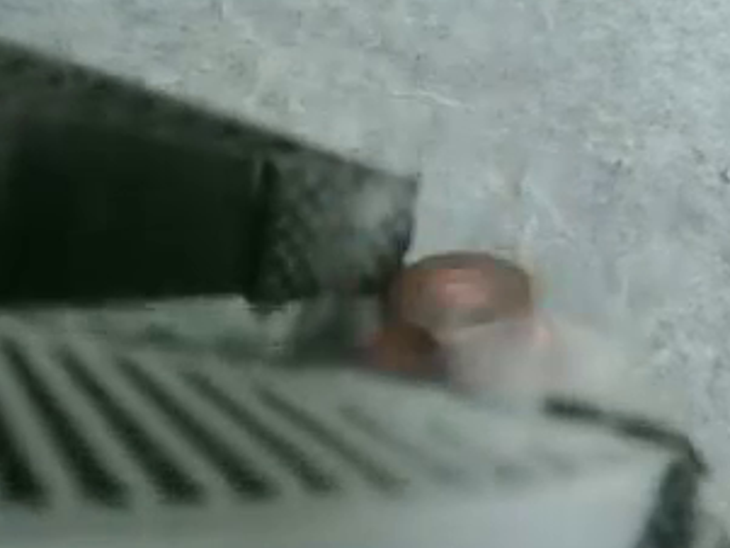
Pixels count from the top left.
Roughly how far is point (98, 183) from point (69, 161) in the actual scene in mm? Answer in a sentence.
The estimated distance from point (69, 161) to point (98, 183) is 3 millimetres.
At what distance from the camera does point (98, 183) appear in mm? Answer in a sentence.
The image puts point (98, 183) at a depth of 101 millimetres.
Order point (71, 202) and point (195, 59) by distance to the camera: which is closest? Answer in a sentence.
Comparing how far point (71, 202) and point (195, 59) are from the camera, the nearer is point (71, 202).
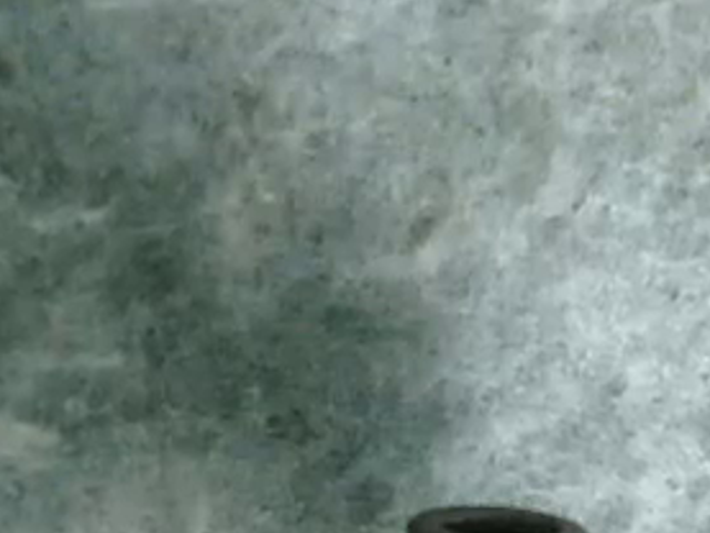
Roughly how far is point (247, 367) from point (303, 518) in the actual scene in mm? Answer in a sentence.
The estimated distance from point (303, 518) to point (247, 367) is 23 millimetres.
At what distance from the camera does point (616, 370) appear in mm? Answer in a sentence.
The image puts point (616, 370) at a depth of 160 millimetres.
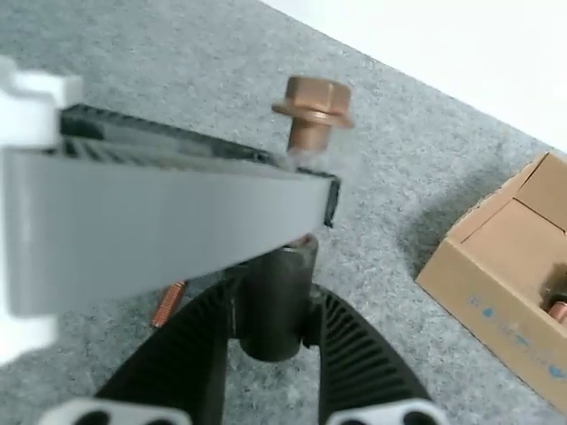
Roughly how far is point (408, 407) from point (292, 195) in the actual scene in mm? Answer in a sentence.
The estimated distance from point (292, 195) to point (408, 407) is 48 millimetres.
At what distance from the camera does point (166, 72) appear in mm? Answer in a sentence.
The image puts point (166, 72) at a depth of 415 millimetres.
